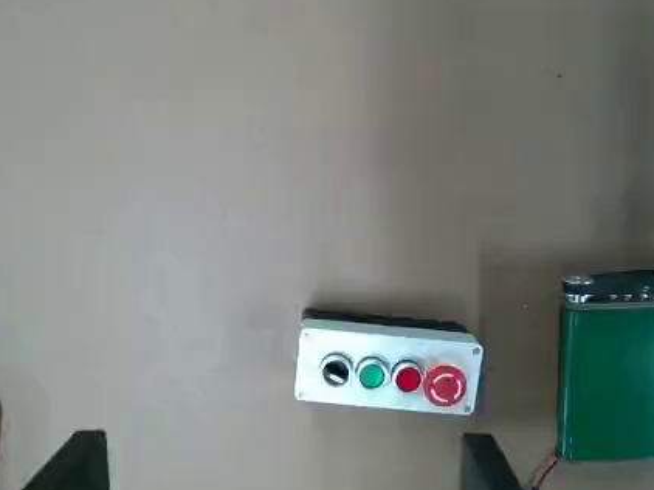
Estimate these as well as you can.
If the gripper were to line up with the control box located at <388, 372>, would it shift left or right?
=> right
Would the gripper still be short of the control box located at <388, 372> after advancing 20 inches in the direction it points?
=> nope
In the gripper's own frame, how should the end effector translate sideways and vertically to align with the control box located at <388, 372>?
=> 2.5 inches right; 4.5 inches down
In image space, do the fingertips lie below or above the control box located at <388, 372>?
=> below
